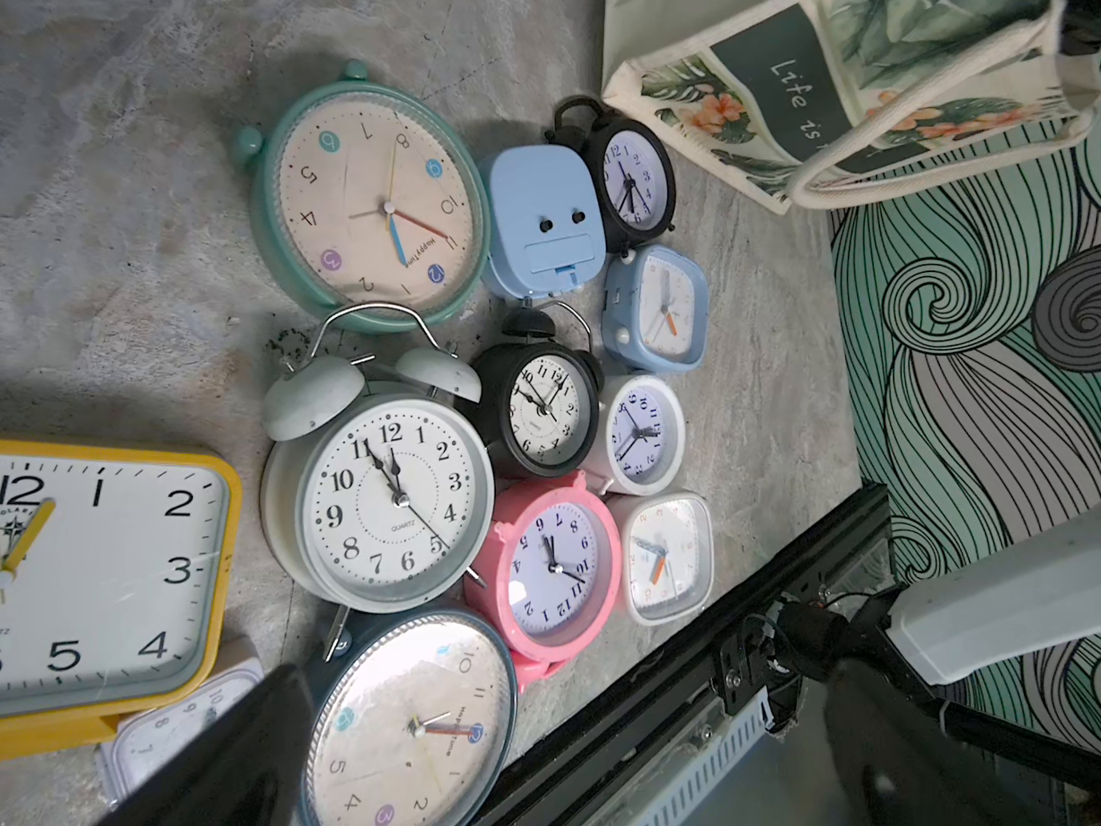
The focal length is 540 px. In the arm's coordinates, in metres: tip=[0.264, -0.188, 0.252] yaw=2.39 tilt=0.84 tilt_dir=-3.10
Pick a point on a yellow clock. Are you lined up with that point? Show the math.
Yellow clock: at (22, 569)
Spot straight below the gripper: (310, 525)
Gap right in the picture ≈ -0.096 m
Gap up in the picture ≈ -0.009 m
Picture right, in the arm's axes = (cos(yaw), sin(yaw)) = (cos(2.39), sin(2.39)) = (-0.731, 0.683)
Picture up, in the arm's axes = (-sin(yaw), cos(yaw)) = (-0.683, -0.731)
Move = gap right × picture right + gap up × picture up = -0.096 × (-0.731, 0.683) + (-0.009) × (-0.683, -0.731) = (0.076, -0.059) m
New position = tip + move = (0.264, -0.188) + (0.076, -0.059) = (0.340, -0.247) m
Length of the move = √(0.076² + (-0.059)²) = 0.096 m
Lined up (within 0.02 m)? 0.096 ≥ 0.02, so no
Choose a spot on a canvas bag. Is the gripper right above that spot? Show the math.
Canvas bag: at (832, 26)
Spot straight below the gripper: (310, 525)
Gap right in the picture ≈ 0.261 m
Gap up in the picture ≈ 0.274 m
Picture right, in the arm's axes = (cos(yaw), sin(yaw)) = (cos(2.39), sin(2.39)) = (-0.731, 0.683)
Picture up, in the arm's axes = (-sin(yaw), cos(yaw)) = (-0.683, -0.731)
Move = gap right × picture right + gap up × picture up = 0.261 × (-0.731, 0.683) + 0.274 × (-0.683, -0.731) = (-0.378, -0.022) m
New position = tip + move = (0.264, -0.188) + (-0.378, -0.022) = (-0.114, -0.210) m
Length of the move = √((-0.378)² + (-0.022)²) = 0.379 m
Lined up (within 0.02 m)? 0.379 ≥ 0.02, so no
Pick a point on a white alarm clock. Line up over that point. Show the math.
White alarm clock: at (379, 479)
Spot straight below the gripper: (310, 525)
Gap right in the picture ≈ 0.034 m
Gap up in the picture ≈ 0.017 m
Picture right, in the arm's axes = (cos(yaw), sin(yaw)) = (cos(2.39), sin(2.39)) = (-0.731, 0.683)
Picture up, in the arm's axes = (-sin(yaw), cos(yaw)) = (-0.683, -0.731)
Move = gap right × picture right + gap up × picture up = 0.034 × (-0.731, 0.683) + 0.017 × (-0.683, -0.731) = (-0.036, 0.011) m
New position = tip + move = (0.264, -0.188) + (-0.036, 0.011) = (0.228, -0.177) m
Length of the move = √((-0.036)² + 0.011²) = 0.038 m
Already lined up (within 0.02 m)? 0.038 ≥ 0.02, so no
